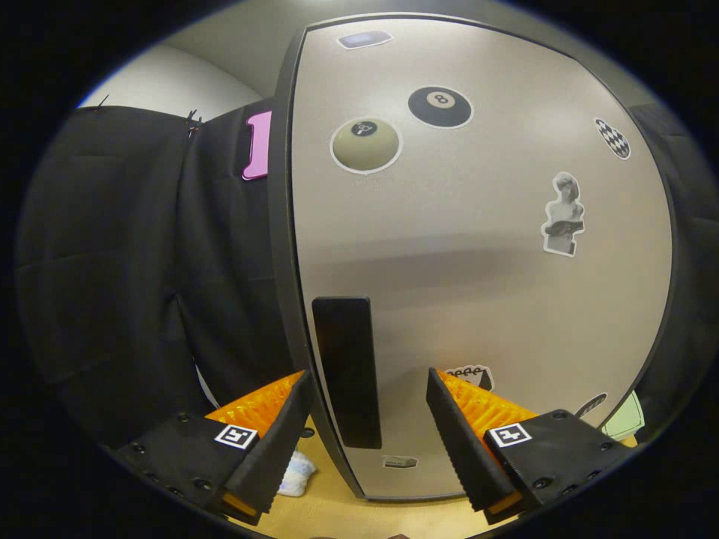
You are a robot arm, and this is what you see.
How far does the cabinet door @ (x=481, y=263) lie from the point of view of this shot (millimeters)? 131
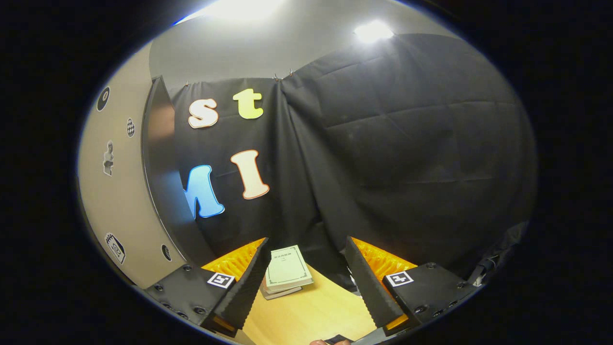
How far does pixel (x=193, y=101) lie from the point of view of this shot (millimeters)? 654
